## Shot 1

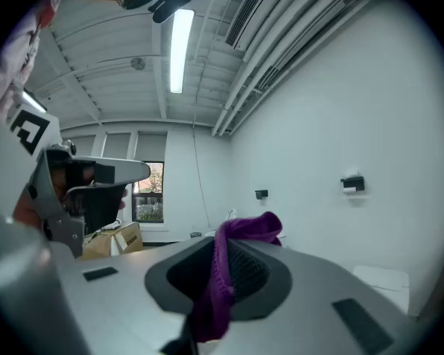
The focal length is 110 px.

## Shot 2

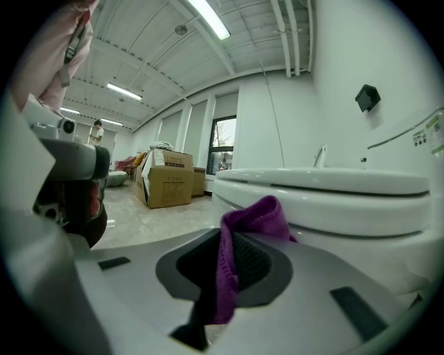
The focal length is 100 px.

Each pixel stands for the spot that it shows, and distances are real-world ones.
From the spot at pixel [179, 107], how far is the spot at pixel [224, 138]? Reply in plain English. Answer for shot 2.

approx 2.10m

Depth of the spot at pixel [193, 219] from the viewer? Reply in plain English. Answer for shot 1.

That's 2.24m.

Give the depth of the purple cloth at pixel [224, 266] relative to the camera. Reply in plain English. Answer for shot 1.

The depth is 0.08m.

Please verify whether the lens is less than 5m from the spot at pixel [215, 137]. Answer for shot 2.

Yes

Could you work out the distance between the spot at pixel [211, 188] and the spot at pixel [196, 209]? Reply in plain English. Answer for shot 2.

About 0.86m, straight-line.

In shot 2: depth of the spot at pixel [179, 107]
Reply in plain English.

2.90m or so.

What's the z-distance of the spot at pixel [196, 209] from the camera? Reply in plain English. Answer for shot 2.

Depth: 1.21m.

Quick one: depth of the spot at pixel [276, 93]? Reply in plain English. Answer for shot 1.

The depth is 1.34m.

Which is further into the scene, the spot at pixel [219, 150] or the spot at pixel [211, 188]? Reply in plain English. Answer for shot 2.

the spot at pixel [219, 150]

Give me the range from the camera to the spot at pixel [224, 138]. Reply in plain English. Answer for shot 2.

Close to 2.36m.

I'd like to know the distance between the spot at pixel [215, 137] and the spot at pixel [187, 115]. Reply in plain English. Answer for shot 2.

Best guess: 1.27m.

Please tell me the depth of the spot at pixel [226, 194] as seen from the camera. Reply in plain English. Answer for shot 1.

About 2.56m from the camera.

